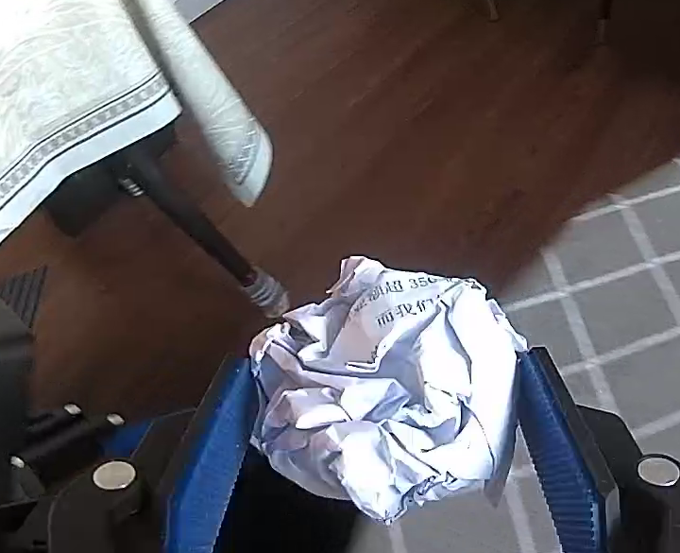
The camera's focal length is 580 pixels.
The distance from the camera to point [526, 110] exceeds that to point [658, 254] by 85 cm.
The camera is separated from point [232, 112] by 58 cm.
Of point [137, 7] and point [523, 189], the one sitting further away is point [523, 189].
As the crow flies, point [658, 254] to point [414, 550] is 15 cm.
